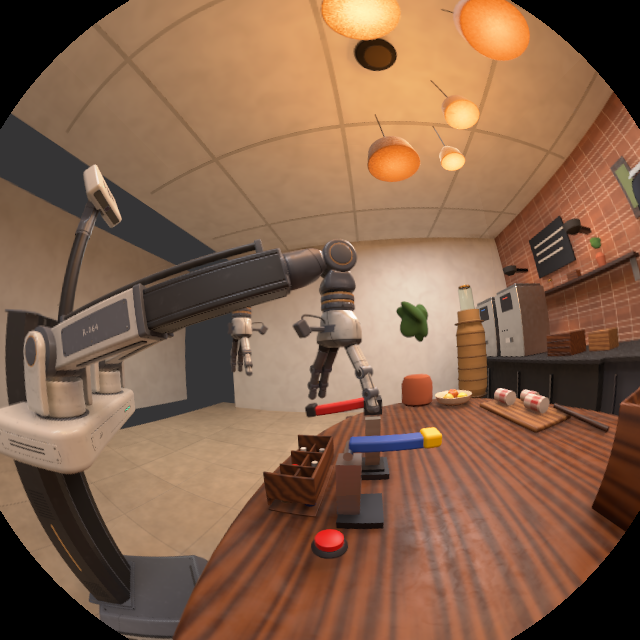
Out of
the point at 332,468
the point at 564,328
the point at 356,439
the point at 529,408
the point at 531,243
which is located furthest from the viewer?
the point at 531,243

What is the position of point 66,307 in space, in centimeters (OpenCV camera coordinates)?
(-71.5, -3.5, 33.6)

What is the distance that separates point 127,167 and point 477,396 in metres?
5.19

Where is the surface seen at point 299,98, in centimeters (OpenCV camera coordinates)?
(-20.1, -217.6, 143.0)

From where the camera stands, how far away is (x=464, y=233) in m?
4.01

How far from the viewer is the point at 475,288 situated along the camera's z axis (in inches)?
157.94

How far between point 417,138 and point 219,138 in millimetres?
2318

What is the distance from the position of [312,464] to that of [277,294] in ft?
1.68

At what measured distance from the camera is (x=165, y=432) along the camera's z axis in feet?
8.41

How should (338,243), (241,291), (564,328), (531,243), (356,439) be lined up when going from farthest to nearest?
(531,243) > (564,328) > (356,439) > (338,243) > (241,291)

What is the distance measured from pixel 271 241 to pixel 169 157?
283.8 centimetres

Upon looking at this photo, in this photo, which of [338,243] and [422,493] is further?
[422,493]

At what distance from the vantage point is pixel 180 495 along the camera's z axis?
1210 millimetres

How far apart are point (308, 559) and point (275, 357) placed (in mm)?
4525

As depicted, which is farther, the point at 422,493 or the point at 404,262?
the point at 404,262

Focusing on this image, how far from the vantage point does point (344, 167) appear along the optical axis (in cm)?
250.5

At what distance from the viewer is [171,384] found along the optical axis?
183.52 inches

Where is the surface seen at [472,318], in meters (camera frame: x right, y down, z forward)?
(1.700, -0.017, 2.104)

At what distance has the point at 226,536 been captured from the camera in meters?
0.30

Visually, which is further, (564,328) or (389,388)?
(389,388)

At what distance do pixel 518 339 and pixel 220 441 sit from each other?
4085 millimetres

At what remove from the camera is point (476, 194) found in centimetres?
269.3

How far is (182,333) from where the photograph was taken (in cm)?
529.3
